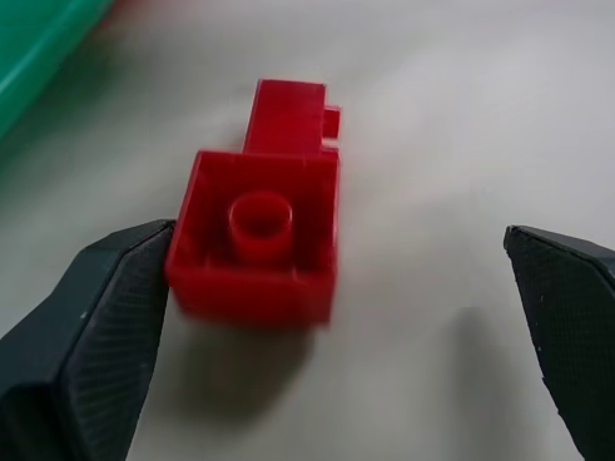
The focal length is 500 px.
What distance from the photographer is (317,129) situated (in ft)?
0.404

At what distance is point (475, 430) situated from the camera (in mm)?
102

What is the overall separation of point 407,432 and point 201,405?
4.3 cm

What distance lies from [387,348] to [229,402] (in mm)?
36

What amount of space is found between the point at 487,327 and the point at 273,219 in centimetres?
5.6

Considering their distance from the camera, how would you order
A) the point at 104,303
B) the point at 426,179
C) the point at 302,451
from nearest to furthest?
the point at 104,303, the point at 302,451, the point at 426,179

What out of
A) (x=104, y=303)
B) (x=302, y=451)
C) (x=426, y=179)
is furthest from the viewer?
(x=426, y=179)

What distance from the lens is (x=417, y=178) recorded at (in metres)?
0.140

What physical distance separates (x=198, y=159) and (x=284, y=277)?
0.033 meters

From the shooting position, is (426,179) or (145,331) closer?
(145,331)

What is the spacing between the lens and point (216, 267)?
0.103 m

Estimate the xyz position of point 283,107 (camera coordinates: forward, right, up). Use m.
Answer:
(0.129, -0.006, 0.033)

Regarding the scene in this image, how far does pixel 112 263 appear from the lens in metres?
0.073

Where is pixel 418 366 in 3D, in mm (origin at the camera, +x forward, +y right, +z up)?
(110, 24, -30)

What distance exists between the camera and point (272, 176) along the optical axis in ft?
0.353

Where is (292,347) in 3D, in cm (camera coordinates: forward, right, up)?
(11.2, -0.3, -2.6)

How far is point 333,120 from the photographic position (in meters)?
0.139

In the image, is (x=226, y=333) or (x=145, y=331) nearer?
(x=145, y=331)

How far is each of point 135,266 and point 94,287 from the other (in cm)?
1.0

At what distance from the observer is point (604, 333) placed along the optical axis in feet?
0.232

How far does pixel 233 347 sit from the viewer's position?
11.2 cm

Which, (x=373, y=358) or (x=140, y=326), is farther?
(x=373, y=358)

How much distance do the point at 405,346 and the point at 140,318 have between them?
0.197ft
